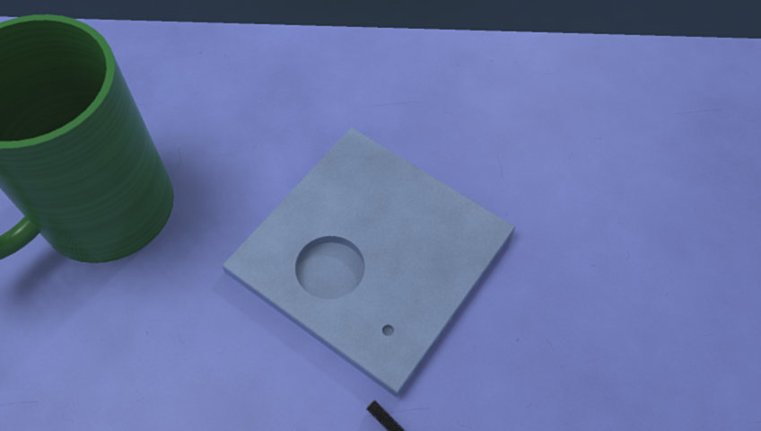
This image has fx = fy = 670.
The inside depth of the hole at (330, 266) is 0.7cm.
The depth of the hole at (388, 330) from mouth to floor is 0.3cm.
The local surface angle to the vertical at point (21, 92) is 0 degrees.
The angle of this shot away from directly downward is 29 degrees.
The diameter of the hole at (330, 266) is 3.3cm.
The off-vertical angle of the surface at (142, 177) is 0 degrees.
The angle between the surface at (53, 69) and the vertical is 0 degrees.
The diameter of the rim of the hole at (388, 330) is 0.5cm.
